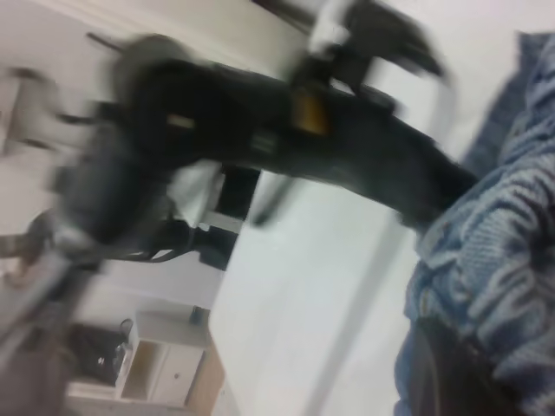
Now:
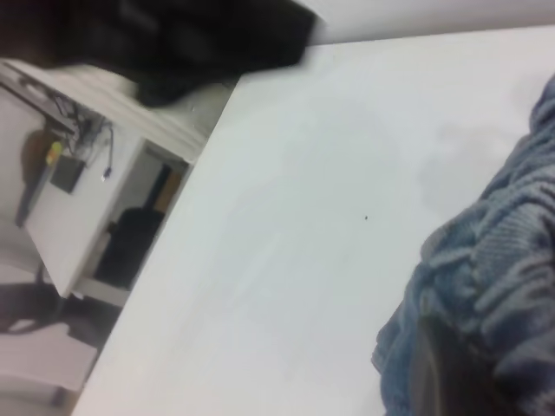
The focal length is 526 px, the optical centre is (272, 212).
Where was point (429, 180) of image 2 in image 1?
[470, 110]
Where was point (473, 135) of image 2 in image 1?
[503, 70]
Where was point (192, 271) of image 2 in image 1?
[296, 197]
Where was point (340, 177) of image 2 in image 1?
[406, 111]
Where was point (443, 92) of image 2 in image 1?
[484, 34]
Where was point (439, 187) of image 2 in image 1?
[476, 115]
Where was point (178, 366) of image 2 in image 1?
[290, 268]
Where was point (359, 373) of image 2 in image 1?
[416, 258]
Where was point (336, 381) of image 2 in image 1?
[400, 266]
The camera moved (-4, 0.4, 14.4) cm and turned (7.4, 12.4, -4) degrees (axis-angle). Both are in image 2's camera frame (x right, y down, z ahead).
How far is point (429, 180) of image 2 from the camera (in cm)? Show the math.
In image 1: (470, 110)
Lens distortion: small
With the camera's turn undone = (470, 110) rotated by (-7.4, -12.4, 4) degrees = (350, 192)
Disparity in x = 350 - 429 = -79 px
Pixels from centre = 350 - 272 = 78 px
Depth = (focal length · move right - pixels from centre · move ahead) / disparity = (526 · (-4) - 78 · 14.4) / (-79) = (-2104 - 1123.2) / (-79) = -3227.2 / (-79) = 40.9 cm
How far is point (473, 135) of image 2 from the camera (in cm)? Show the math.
In image 1: (503, 70)
Lens distortion: small
With the camera's turn undone = (503, 70) rotated by (-7.4, -12.4, 4) degrees = (380, 159)
Disparity in x = 380 - 473 = -93 px
Pixels from centre = 380 - 272 = 108 px
Depth = (focal length · move right - pixels from centre · move ahead) / disparity = (526 · (-4) - 108 · 14.4) / (-93) = (-2104 - 1555.2) / (-93) = -3659.2 / (-93) = 39.3 cm
